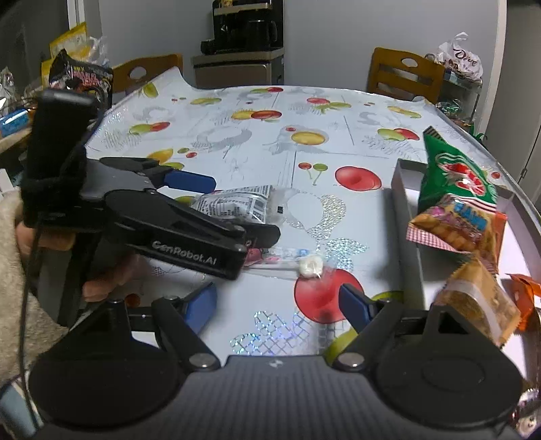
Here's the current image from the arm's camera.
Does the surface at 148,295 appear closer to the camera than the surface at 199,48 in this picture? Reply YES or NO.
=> YES
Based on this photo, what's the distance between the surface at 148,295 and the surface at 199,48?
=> Best guess: 1.600 meters.
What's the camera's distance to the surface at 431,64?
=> Approximately 0.862 meters.
